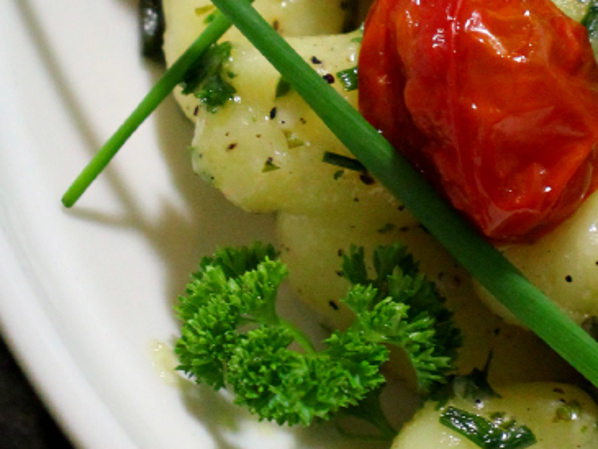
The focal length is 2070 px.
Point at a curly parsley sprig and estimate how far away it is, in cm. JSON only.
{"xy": [285, 356], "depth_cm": 19.3}
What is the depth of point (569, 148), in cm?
18.8
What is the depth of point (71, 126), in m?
0.20
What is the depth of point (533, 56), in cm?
18.6
